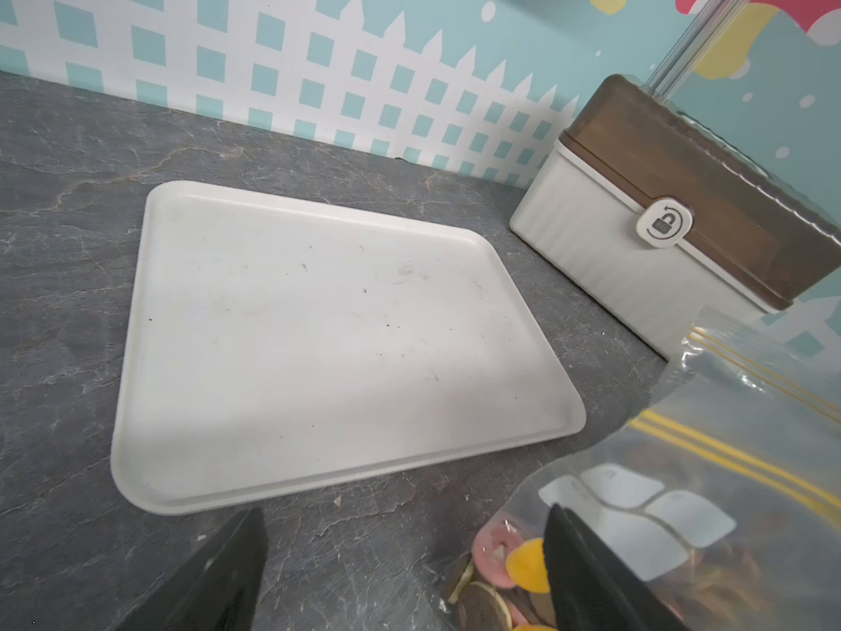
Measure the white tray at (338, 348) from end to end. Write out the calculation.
True span: about 38.9 cm
Endpoints: (126, 341), (582, 403)
Span in the image = sqrt((582 - 126)^2 + (403 - 341)^2) = 460 px
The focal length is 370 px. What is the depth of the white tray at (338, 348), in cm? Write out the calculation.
Depth = focal length * true span / span in the image = 370 * 38.9 / 460 = 31.3 cm
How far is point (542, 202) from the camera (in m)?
0.52
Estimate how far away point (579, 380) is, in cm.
41.8
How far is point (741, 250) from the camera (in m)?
0.42
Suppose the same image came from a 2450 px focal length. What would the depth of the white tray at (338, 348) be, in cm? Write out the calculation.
Depth = focal length * true span / span in the image = 2450 * 38.9 / 460 = 207.2 cm
